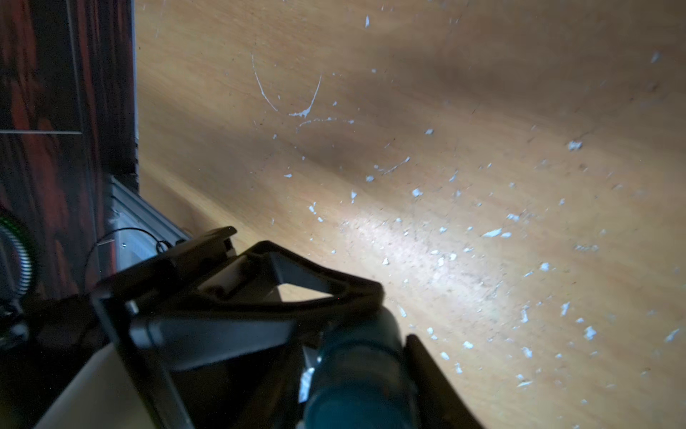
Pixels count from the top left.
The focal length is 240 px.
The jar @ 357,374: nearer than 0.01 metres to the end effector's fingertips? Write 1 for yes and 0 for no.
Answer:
0
